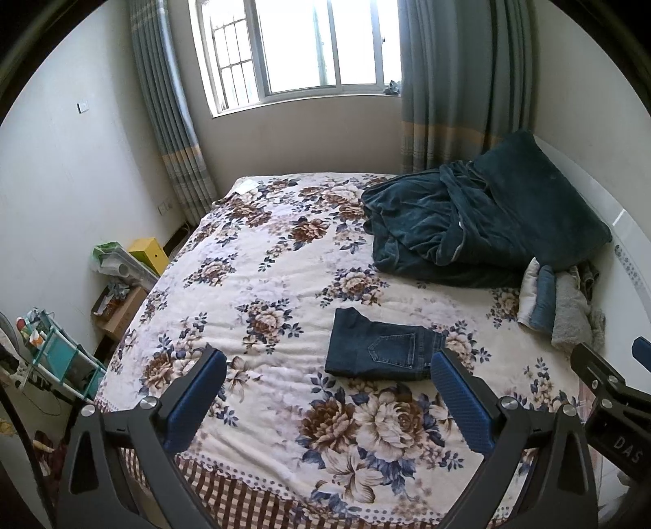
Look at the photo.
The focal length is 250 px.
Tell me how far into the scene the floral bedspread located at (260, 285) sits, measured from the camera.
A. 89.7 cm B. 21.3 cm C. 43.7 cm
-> A.
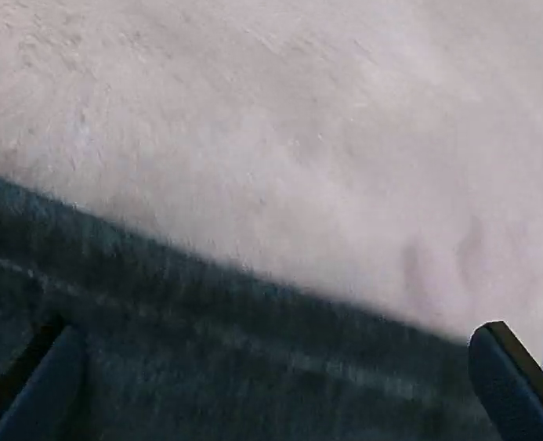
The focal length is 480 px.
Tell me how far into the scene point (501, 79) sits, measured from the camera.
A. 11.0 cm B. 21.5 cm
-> A.
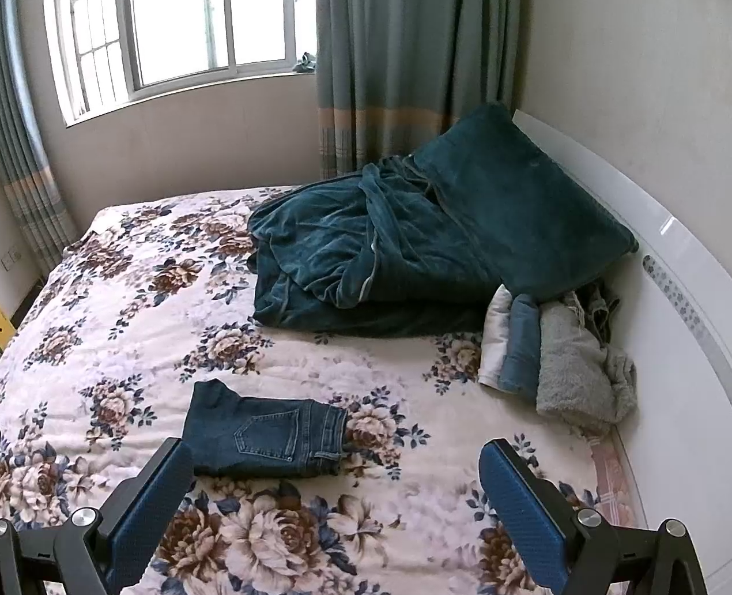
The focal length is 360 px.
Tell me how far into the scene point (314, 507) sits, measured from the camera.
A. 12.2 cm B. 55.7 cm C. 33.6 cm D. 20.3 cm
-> B.
